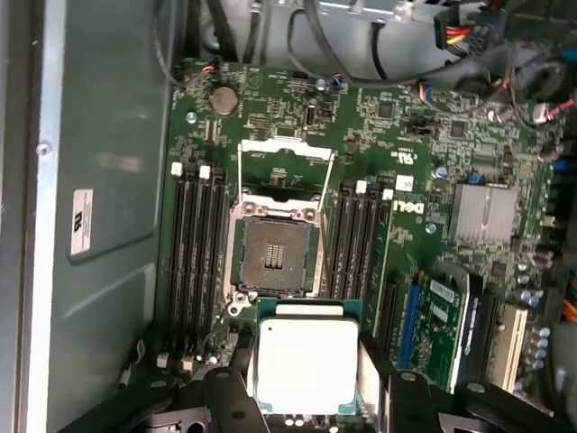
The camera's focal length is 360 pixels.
**Say whether the motherboard at pixel (406, 135) is located less than 70 cm from the camera that shot this.**
Yep

**Nearer to camera: the cpu at pixel (306, 360), or the bare socket at pixel (275, 257)? Reply in plain English.**
Of the cpu at pixel (306, 360) and the bare socket at pixel (275, 257), nearest the camera position is the cpu.

**I'd like the distance from the camera to point (378, 384). [centimetres] Reply in plain English.**
Looking through the camera, point (378, 384) is about 11.6 cm away.

**Checking: how far is point (42, 126) from my camera right now? [centimetres] Reply in plain English.**
The z-distance from the camera to point (42, 126) is 12.5 cm.

**What distance is point (346, 338) from the camera at? [centimetres] Reply in plain English.**
By my estimate, point (346, 338) is 14.7 cm from the camera.

